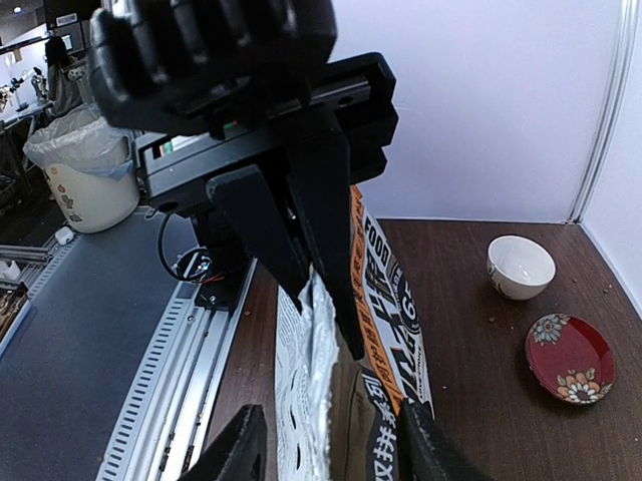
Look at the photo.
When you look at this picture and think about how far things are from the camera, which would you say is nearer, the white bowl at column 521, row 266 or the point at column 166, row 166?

point at column 166, row 166

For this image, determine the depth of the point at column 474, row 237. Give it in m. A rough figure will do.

0.62

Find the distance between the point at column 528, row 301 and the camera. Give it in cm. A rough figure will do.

48

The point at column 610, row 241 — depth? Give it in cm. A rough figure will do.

56

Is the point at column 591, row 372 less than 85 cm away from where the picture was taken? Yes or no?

yes

